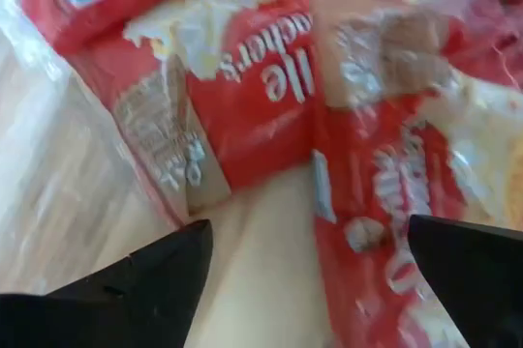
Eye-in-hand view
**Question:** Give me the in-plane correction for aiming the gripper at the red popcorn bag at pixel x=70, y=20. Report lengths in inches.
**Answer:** The in-plane displacement between the gripper axis and the red popcorn bag at pixel x=70, y=20 amounts to 3.2 inches to the left and 2.7 inches up.

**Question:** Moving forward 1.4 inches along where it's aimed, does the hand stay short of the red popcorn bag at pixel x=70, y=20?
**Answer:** Nope

